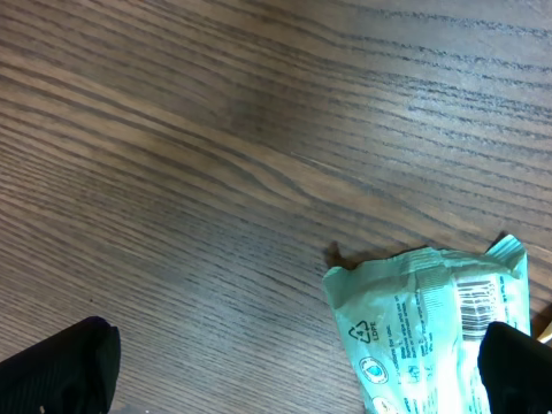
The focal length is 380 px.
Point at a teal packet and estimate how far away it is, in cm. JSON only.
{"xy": [418, 303], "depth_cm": 14.6}
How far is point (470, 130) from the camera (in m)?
0.14
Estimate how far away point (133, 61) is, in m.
0.15
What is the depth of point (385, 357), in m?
0.15
